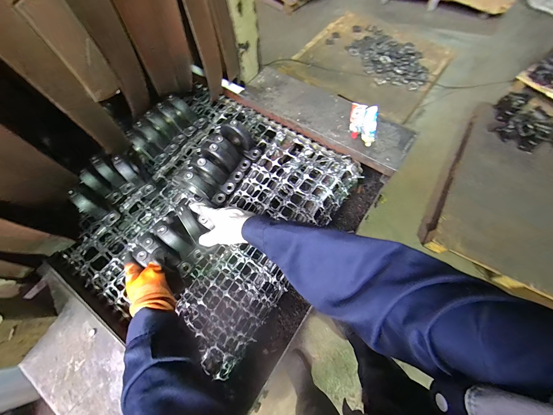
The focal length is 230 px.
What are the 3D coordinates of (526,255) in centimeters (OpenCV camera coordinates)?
(127.8, 24.5, 118.7)

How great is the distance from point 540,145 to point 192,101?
179.0cm

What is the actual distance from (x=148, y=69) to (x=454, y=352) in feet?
2.320

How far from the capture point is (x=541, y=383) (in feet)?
0.534

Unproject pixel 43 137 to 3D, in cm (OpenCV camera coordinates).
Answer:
(-59.8, -17.9, 59.5)

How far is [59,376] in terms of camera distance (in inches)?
16.38

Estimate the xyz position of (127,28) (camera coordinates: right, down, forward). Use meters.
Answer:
(-0.266, -0.319, 0.415)

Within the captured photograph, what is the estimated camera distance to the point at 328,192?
612mm

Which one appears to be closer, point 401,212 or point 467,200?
point 467,200

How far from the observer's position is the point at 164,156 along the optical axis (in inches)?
25.69

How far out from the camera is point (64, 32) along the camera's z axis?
1.085 feet

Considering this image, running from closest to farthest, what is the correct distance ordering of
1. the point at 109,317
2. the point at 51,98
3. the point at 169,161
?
the point at 51,98
the point at 109,317
the point at 169,161

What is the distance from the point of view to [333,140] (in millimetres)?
606

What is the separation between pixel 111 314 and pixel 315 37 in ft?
8.503

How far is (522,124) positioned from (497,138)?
117 millimetres

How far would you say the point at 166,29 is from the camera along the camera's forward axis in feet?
1.534

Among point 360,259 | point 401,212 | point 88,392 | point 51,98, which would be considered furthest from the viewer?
point 401,212

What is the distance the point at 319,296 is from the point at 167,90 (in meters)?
0.641

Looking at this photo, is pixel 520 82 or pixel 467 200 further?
pixel 520 82

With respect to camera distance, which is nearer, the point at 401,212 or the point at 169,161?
the point at 169,161

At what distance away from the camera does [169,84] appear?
2.003ft

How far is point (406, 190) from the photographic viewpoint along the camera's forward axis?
4.693 ft

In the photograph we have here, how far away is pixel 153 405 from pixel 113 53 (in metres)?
0.550
